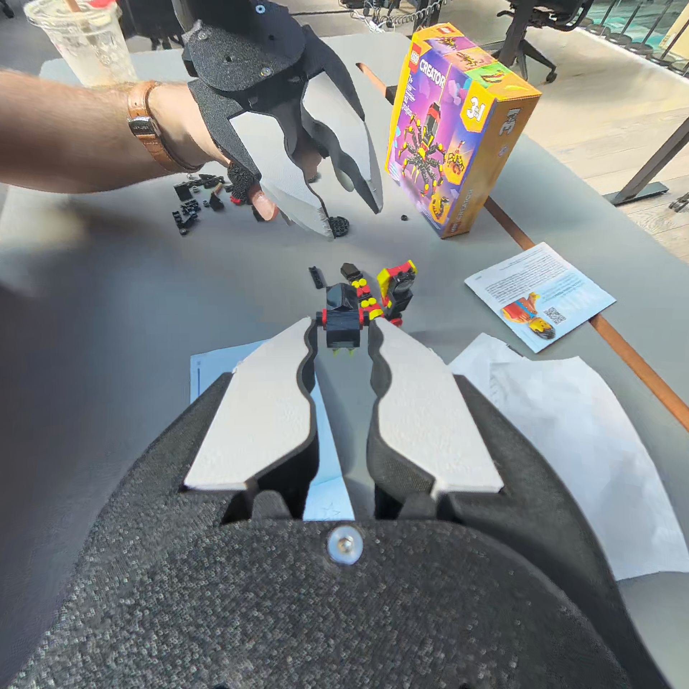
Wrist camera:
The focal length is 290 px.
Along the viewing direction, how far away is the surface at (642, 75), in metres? 2.507 m
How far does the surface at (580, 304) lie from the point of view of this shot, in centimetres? 31.1 cm
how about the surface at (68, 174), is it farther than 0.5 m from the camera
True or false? false
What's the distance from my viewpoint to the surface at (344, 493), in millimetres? 203 mm
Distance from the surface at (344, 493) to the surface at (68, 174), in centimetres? 37.1 cm
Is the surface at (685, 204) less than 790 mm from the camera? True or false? false
